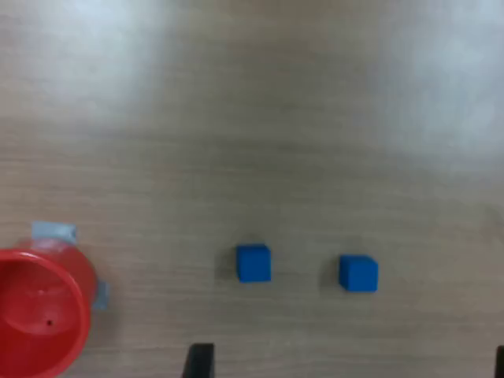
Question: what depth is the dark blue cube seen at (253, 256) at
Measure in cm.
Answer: 38.5 centimeters

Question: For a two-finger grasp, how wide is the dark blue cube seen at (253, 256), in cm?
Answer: 2.7 centimeters

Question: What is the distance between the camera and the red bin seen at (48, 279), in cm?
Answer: 38.5 centimeters

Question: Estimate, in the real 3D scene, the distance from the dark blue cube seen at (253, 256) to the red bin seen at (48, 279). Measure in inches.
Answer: 6.4 inches

